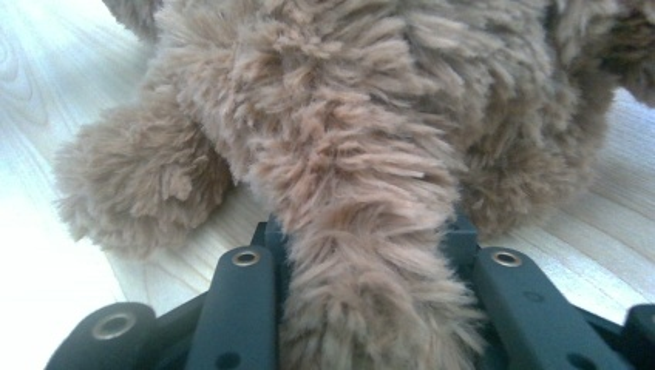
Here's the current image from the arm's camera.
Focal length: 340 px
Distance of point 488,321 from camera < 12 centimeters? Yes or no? Yes.
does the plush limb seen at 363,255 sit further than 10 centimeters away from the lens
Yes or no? No.
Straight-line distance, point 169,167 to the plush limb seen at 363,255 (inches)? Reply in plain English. Measured in 3D, the distance from point 169,167 to the plush limb seen at 363,255 is 2.7 inches.
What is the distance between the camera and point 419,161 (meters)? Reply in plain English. In camera coordinates, point 419,161 has a depth of 0.072 meters.
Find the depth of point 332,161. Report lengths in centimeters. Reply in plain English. The camera is separated from point 332,161 by 7.2 centimeters.
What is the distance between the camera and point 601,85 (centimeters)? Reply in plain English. Point 601,85 sits 8.2 centimeters from the camera.
